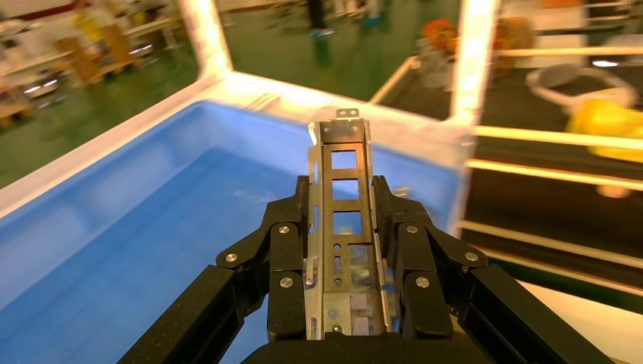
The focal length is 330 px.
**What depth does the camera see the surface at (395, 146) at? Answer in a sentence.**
It's about 519 millimetres away.

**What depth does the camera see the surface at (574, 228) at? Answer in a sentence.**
It's about 1238 millimetres away.

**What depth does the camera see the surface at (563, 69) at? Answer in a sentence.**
It's about 1185 millimetres away.

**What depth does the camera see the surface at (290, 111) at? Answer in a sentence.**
It's about 611 millimetres away.

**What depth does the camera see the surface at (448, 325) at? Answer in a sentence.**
It's about 79 millimetres away.

